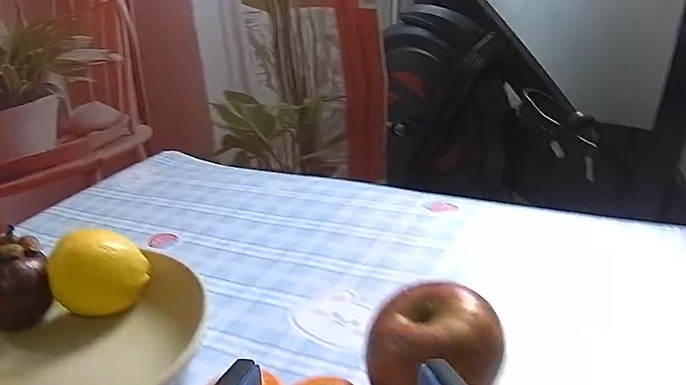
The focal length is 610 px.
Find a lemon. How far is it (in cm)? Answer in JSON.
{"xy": [98, 271], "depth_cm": 33.7}
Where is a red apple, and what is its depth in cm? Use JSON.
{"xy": [434, 338], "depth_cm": 23.8}
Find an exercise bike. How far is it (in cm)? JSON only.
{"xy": [500, 47], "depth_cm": 107.8}
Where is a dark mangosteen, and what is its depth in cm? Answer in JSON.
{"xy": [10, 283], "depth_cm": 33.0}
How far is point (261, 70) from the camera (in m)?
1.064
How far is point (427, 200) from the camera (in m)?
0.495
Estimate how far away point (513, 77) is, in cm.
107.7
